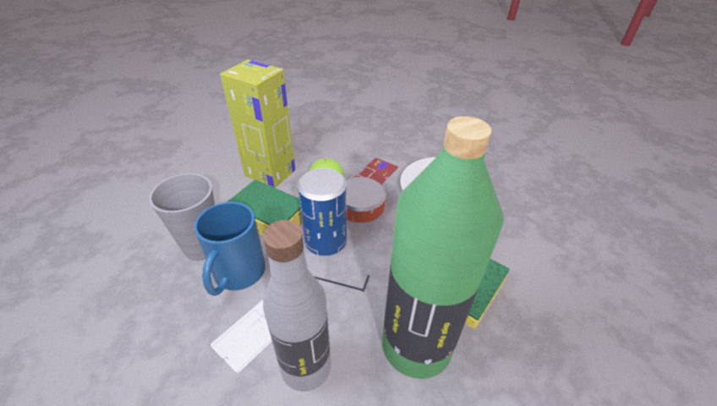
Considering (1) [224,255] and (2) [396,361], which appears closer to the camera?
(2) [396,361]

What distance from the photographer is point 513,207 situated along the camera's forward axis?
66.6 centimetres

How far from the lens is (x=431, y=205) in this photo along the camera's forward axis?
29.0 centimetres

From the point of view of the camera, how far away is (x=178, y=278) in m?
0.547

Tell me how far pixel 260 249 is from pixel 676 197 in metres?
0.729

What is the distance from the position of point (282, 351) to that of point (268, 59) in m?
0.941

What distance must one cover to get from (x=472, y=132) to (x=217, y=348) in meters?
0.396

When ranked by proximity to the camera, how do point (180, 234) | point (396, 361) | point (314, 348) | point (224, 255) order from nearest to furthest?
1. point (314, 348)
2. point (396, 361)
3. point (224, 255)
4. point (180, 234)

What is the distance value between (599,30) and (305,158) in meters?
1.216

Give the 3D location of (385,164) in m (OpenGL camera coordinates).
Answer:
(0.052, 0.075, -0.750)

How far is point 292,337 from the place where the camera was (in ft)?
1.155

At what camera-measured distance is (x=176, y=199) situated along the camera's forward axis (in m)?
0.555

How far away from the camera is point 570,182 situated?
2.360ft

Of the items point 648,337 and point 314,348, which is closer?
point 314,348

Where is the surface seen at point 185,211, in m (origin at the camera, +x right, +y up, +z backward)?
(-0.221, -0.011, -0.492)

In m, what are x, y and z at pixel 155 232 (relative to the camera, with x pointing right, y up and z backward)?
(-0.322, -0.046, -0.612)

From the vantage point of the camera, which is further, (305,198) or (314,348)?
(305,198)

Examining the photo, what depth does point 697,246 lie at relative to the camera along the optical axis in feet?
1.989

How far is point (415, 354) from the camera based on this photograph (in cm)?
41.2

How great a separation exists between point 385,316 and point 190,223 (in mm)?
284

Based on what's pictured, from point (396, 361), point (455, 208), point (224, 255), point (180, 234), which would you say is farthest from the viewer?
point (180, 234)

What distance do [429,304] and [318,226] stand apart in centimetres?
22.9

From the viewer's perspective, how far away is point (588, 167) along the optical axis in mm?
755
